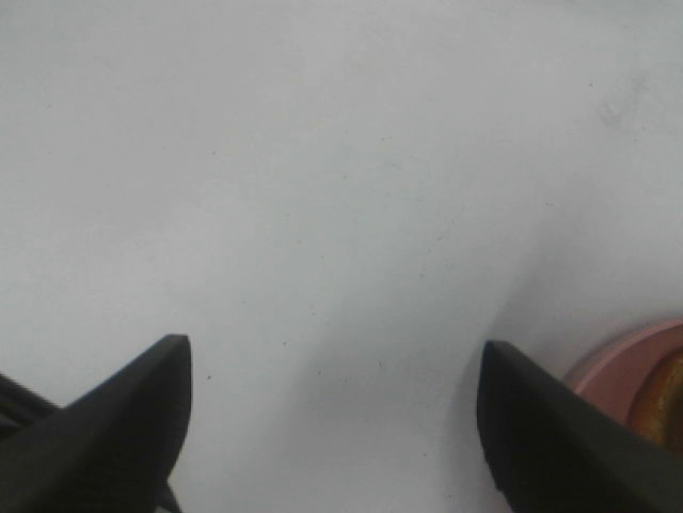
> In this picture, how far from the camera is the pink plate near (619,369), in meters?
About 0.260 m.
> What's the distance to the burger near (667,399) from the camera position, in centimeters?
Approximately 24.7 cm.
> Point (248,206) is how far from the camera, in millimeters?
It's roughly 265 mm from the lens.
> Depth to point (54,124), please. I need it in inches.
That's 10.3 in.
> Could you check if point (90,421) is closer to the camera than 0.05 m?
No
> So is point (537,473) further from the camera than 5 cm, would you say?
Yes
